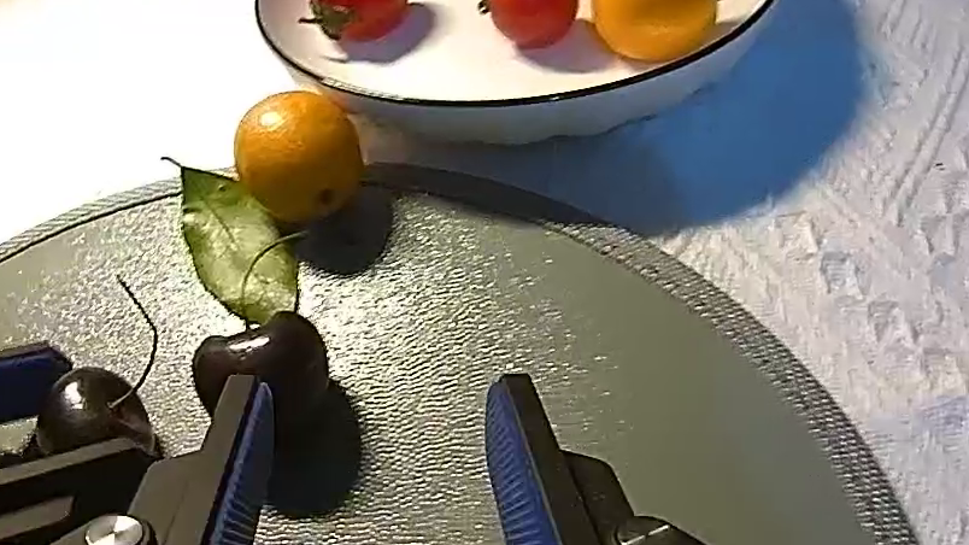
Prompt: If y increases upward from the bottom of the image, is the y of the orange @ [297, 154] minus the y of the green leaf negative or positive?
Response: positive

Prompt: Gust hitting the white plate @ [756, 7] on its outward-facing side: would it move right or left in the photo?
Response: left

Prompt: With pixel rows counted downward from the top edge, which has the larger row number, the orange @ [297, 154] or the green leaf?
Response: the green leaf

Prompt: If this photo were printed on thin paper and viewed from the front, which side would the green leaf be on, left or right?
Response: left

Prompt: Which half of the picture would contain the green leaf, right or left, after a flip that keeps the top and bottom edges where they are?
Response: right

